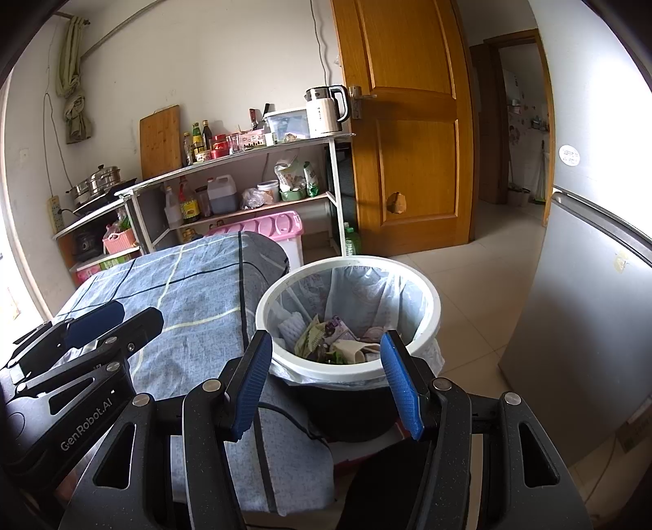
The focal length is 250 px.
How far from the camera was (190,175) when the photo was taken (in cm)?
124.6

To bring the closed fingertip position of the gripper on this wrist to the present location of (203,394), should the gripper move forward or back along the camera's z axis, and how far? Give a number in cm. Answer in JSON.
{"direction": "back", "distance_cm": 6.2}

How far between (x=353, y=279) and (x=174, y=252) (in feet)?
1.508

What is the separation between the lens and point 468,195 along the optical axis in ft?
4.360

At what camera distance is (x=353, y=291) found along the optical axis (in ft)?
1.430

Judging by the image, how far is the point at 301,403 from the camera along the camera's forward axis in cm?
26.8

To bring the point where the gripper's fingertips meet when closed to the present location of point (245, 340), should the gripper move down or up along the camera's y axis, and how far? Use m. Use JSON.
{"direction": "down", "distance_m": 0.042}

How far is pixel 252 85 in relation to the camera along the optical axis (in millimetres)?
1147

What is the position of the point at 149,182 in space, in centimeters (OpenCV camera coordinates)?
(-80.3, -42.1, 88.8)

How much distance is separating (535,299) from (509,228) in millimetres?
1647

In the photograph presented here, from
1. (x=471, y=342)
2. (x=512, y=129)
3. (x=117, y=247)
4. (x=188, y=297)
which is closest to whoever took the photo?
(x=188, y=297)

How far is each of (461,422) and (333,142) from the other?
3.680 ft

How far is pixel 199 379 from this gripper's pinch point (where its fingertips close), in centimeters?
18.8

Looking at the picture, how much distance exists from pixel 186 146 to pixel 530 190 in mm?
3641

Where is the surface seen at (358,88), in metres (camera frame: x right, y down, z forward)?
(0.167, -0.916, 0.980)

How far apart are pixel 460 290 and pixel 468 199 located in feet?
2.093

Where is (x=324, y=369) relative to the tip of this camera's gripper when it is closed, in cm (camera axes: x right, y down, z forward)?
(-0.1, 5.5, 10.1)

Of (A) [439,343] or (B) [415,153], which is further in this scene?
(B) [415,153]

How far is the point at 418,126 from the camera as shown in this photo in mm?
1105

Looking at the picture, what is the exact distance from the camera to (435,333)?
0.829 ft

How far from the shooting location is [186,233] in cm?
139.4

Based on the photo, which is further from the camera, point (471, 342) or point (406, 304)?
point (471, 342)

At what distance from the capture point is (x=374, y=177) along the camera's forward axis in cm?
123.4

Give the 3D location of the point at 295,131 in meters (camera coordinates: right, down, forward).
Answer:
(-0.148, -0.724, 1.121)

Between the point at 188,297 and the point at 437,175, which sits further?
the point at 437,175

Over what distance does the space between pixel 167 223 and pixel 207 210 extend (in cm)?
28.7

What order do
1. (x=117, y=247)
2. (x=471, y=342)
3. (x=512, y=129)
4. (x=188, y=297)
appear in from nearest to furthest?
(x=188, y=297), (x=471, y=342), (x=117, y=247), (x=512, y=129)
